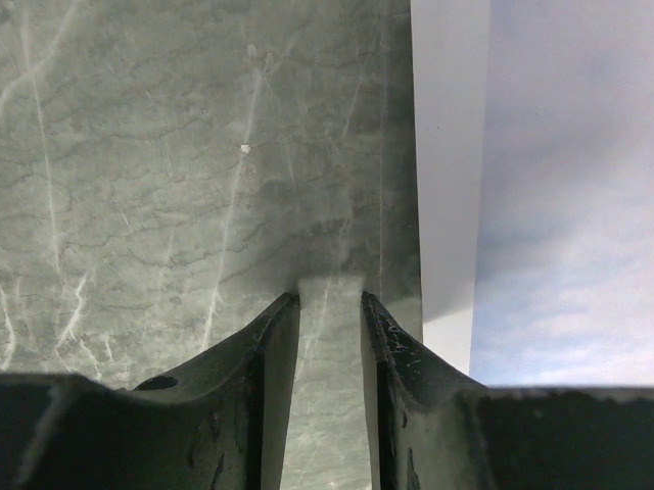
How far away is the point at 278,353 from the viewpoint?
105 mm

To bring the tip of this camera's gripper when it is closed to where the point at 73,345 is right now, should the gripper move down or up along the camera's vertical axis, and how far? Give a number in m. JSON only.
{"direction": "down", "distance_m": 0.020}

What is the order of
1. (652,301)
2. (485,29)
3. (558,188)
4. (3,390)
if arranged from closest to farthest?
1. (3,390)
2. (485,29)
3. (558,188)
4. (652,301)

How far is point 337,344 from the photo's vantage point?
16.4 cm

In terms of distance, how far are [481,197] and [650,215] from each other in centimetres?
5.2

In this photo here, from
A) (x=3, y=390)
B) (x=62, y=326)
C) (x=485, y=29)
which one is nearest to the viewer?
(x=3, y=390)

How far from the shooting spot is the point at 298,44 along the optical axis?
0.340ft

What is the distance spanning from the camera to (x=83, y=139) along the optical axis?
120 mm

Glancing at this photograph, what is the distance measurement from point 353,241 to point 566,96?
0.228 ft

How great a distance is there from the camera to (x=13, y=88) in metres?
0.11

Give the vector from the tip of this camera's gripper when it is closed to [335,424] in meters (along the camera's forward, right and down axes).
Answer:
(0.045, 0.003, 0.061)

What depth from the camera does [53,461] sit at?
3.2 centimetres

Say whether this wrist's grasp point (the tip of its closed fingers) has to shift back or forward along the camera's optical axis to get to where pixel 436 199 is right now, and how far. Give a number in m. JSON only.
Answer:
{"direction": "back", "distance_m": 0.023}

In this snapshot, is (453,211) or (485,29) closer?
(485,29)

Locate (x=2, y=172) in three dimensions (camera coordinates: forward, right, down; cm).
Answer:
(12.7, -9.1, -2.1)

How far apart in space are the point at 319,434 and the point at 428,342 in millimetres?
77

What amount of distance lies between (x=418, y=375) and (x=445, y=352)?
89mm

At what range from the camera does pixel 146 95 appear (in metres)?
0.11

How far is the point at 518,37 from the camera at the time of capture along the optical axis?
0.10m

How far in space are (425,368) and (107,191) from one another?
10.2 centimetres

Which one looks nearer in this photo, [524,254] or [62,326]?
[524,254]

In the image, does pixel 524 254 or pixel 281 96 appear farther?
pixel 524 254

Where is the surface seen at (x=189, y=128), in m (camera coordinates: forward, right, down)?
(0.117, -0.036, -0.031)

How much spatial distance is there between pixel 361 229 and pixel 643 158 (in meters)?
0.08

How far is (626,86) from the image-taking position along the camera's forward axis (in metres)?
0.10

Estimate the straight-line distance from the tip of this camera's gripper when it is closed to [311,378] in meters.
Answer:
0.04

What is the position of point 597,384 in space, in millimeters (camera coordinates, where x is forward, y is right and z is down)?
(166, 106, 55)
